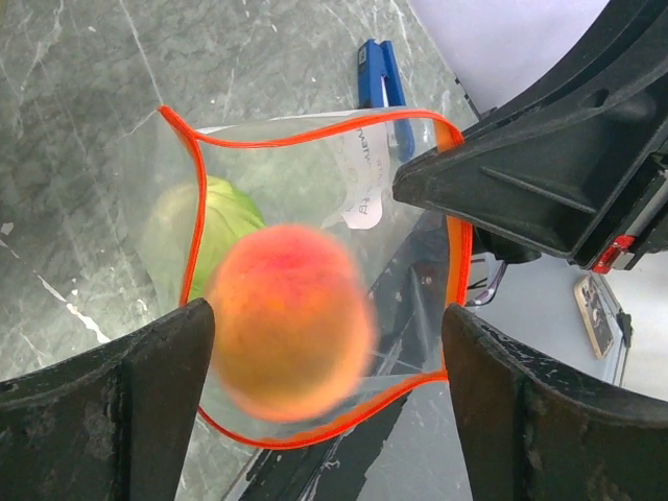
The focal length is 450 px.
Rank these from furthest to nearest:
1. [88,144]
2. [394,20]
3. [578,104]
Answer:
1. [394,20]
2. [88,144]
3. [578,104]

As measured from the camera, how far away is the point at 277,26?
0.492m

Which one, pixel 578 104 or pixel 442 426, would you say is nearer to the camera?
pixel 578 104

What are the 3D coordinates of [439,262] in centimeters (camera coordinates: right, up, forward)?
(5.0, -0.6, 21.1)

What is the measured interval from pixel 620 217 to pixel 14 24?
0.415 meters

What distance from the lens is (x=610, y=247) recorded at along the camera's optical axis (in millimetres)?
178

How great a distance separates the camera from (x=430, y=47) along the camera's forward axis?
2.199ft

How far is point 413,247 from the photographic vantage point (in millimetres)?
216

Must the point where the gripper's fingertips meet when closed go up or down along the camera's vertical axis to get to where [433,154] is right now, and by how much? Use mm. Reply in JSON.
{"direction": "up", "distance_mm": 58}

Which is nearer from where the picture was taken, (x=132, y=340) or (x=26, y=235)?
(x=132, y=340)

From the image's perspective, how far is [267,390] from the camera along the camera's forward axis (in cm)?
16.2

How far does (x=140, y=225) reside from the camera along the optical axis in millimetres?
364

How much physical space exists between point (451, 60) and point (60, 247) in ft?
2.063

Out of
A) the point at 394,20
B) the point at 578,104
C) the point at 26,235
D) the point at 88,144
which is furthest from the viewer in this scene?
the point at 394,20

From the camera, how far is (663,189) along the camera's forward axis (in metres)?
0.160

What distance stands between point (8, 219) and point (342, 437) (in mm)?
331

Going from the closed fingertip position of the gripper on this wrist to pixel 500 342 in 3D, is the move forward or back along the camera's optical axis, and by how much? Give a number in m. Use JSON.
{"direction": "back", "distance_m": 0.047}

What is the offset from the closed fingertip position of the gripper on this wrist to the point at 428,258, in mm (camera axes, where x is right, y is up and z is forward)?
(48, 15, 65)

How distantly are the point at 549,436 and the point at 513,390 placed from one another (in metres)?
0.015

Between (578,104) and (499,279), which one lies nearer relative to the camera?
(578,104)

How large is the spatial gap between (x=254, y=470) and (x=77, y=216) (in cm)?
24.8

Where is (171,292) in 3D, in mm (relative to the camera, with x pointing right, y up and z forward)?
(-128, -33, 357)

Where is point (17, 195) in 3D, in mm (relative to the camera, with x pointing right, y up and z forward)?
(-221, 38, 317)

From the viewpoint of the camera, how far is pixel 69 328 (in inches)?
12.59

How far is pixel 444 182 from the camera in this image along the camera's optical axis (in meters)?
0.183

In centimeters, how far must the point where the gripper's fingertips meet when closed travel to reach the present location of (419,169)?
7.3

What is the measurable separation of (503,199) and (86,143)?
1.035ft
